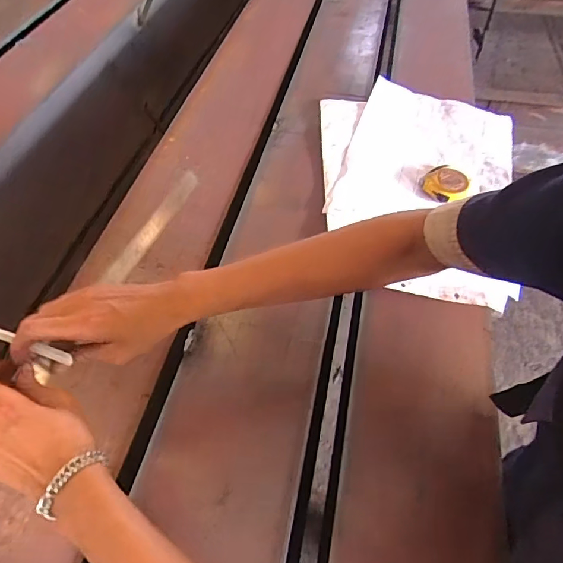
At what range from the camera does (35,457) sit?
348mm

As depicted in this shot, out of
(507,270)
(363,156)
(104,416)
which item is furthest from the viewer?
(363,156)

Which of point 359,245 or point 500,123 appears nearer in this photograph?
point 359,245

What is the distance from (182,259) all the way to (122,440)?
0.937 ft

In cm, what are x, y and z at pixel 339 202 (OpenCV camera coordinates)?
(9.7, -13.1, 75.7)

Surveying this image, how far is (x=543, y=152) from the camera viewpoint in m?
1.869

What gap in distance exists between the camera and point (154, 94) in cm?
183.9

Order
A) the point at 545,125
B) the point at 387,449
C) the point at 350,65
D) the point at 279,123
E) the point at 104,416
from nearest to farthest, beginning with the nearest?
1. the point at 387,449
2. the point at 104,416
3. the point at 279,123
4. the point at 350,65
5. the point at 545,125

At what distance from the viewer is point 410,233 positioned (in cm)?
43.2

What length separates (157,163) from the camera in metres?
0.854

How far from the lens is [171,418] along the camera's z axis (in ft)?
1.861

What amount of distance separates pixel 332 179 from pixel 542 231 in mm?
490

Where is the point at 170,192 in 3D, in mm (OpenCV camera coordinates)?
(-208, -168, 852)

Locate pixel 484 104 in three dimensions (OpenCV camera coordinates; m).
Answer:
(0.780, -0.682, 1.744)

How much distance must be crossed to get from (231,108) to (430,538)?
3.079ft

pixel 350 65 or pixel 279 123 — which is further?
pixel 350 65

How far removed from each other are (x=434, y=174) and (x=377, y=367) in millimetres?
369

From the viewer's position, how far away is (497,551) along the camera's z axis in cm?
47.7

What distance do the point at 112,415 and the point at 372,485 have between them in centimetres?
34.4

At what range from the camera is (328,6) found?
1236mm

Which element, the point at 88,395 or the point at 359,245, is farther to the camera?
the point at 88,395

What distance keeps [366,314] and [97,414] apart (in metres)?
0.386

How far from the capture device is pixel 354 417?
569mm
